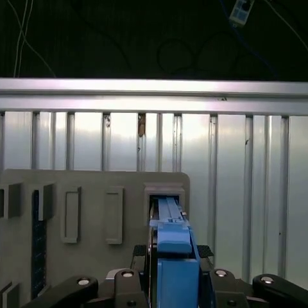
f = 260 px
| measured depth of the disk located at (169, 215) | 17.1 cm |
| point (162, 44) distance from lens | 109.8 cm |
| estimated 3D distance, point (104, 171) to the disk located at (169, 215) | 12.6 cm |
